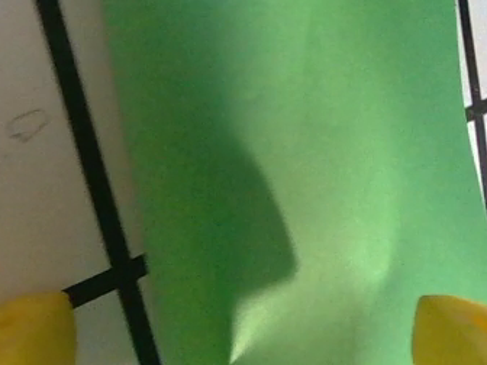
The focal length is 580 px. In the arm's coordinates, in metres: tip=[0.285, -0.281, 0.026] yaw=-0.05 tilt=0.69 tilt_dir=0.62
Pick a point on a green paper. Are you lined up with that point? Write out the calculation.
Green paper: at (280, 9)
Spot straight below the gripper: (193, 291)
Gap right in the image ≈ 0.018 m
Gap up in the image ≈ 0.054 m
Image right, in the arm's axes = (cos(yaw), sin(yaw)) = (cos(-0.05), sin(-0.05)) = (0.999, -0.050)
Image up, in the arm's axes = (-sin(yaw), cos(yaw)) = (0.050, 0.999)
Move = gap right × image right + gap up × image up = 0.018 × (0.999, -0.050) + 0.054 × (0.050, 0.999) = (0.021, 0.053) m
Target = tip + move = (0.285, -0.281) + (0.021, 0.053) = (0.306, -0.228) m
Distance to move = √(0.021² + 0.053²) = 0.057 m
Lined up (within 0.02 m)? 0.057 ≥ 0.02, so no
